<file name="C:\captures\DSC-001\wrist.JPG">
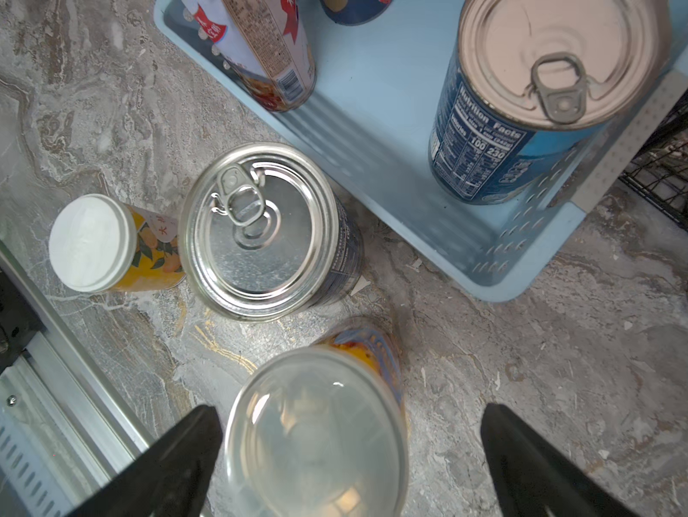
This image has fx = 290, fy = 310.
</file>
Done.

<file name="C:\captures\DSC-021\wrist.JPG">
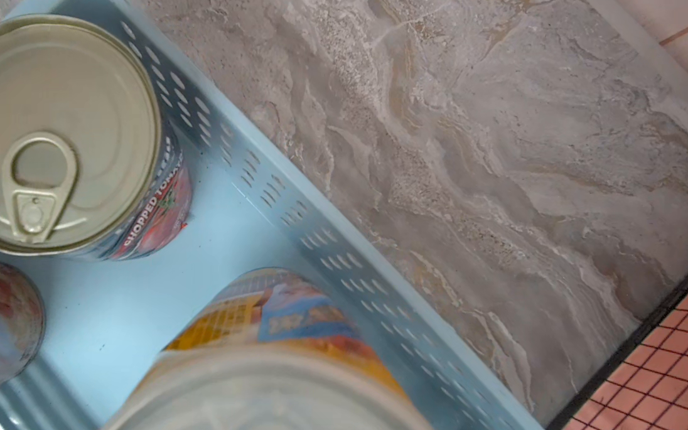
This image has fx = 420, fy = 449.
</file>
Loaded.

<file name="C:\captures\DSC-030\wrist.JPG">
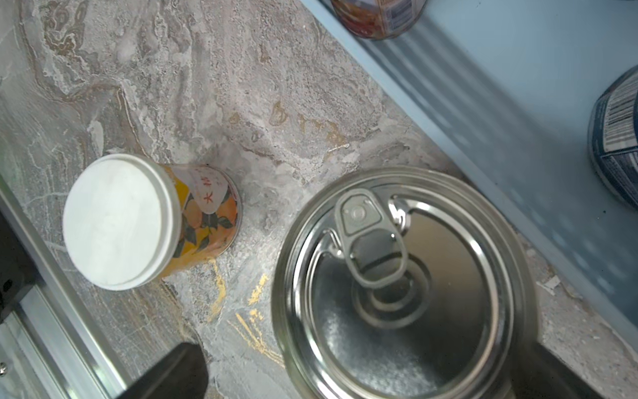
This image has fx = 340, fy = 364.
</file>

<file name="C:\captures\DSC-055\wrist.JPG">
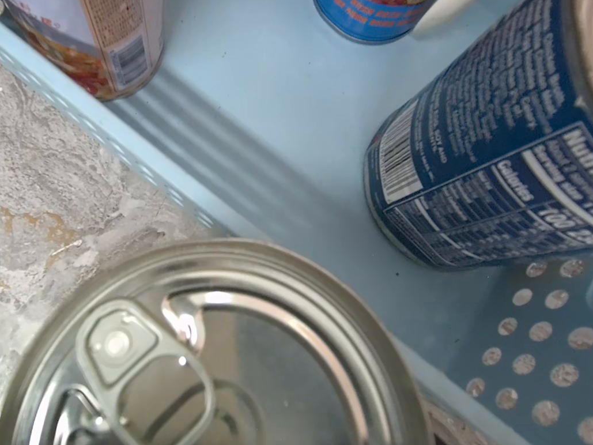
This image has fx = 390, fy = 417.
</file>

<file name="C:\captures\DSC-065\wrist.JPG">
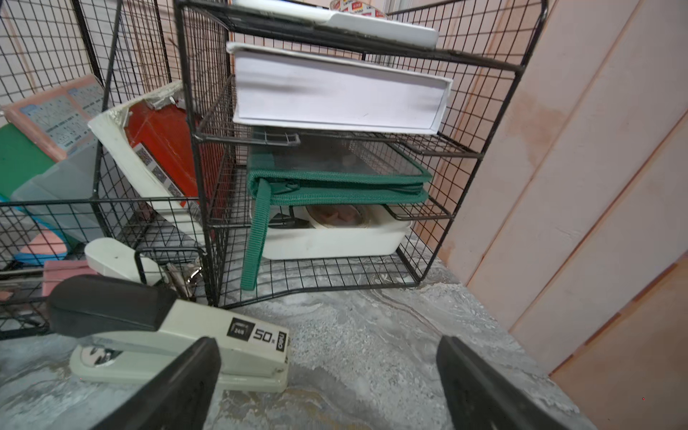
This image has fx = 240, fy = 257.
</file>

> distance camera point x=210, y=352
8.3 cm
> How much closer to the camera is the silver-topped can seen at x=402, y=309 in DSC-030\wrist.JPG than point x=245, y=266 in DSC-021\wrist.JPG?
12.5 cm
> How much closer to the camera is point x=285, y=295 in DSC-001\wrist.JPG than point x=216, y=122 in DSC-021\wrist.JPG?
3.2 cm
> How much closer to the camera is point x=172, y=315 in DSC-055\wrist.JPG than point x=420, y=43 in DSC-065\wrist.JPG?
13.9 cm
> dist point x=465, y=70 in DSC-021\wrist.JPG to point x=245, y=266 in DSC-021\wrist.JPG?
18.2 cm
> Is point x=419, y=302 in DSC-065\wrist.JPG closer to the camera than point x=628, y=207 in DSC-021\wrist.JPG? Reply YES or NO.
YES
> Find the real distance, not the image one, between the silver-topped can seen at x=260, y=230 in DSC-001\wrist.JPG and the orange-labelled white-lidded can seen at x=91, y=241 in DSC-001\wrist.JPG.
14.9 cm
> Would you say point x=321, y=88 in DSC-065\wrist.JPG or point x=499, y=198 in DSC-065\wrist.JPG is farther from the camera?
Point x=499, y=198 in DSC-065\wrist.JPG
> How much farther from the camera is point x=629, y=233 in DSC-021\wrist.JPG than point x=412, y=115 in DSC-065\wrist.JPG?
9.8 cm
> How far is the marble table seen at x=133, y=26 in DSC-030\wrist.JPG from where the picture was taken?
28.0 cm
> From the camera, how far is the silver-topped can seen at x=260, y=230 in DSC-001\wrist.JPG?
15.1 cm
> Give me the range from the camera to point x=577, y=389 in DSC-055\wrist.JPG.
15.5 cm
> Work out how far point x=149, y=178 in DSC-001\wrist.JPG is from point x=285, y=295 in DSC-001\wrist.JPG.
24.5 cm
